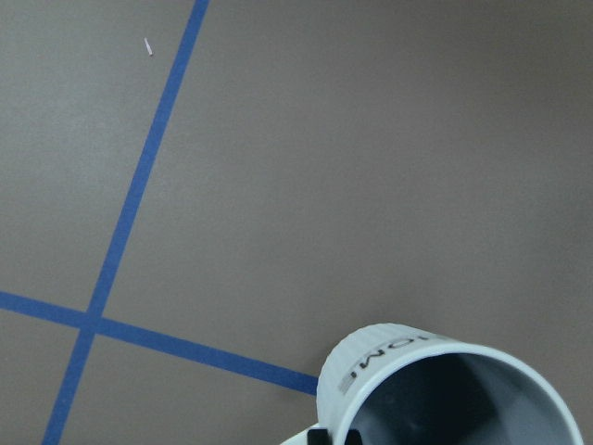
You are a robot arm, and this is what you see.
> How much is the distance from the spot at pixel column 432, row 269 to the spot at pixel column 465, row 31 (meters)? Use a full sentence.
The real-world distance between the spot at pixel column 432, row 269 and the spot at pixel column 465, row 31 is approximately 0.165m.
> The spot at pixel column 166, row 138: less than 0.1m from camera? Answer yes or no.
No
> Range to the spot at pixel column 461, row 189 (meters)? Use a full sentence.
The spot at pixel column 461, row 189 is at a depth of 0.266m.
> How far is the spot at pixel column 94, row 299 from me, looking through this camera (meters)? Use a full sentence.
By my estimate, the spot at pixel column 94, row 299 is 0.260m from the camera.
> how far away is the spot at pixel column 461, row 189 from the spot at pixel column 227, row 123
Report lengths in meters. Use a full sentence.
The distance from the spot at pixel column 227, row 123 to the spot at pixel column 461, row 189 is 0.156m.
> How far back from the lens is the spot at pixel column 227, row 123 (meters)? Use a full sentence.
The camera's distance to the spot at pixel column 227, row 123 comes out to 0.283m.
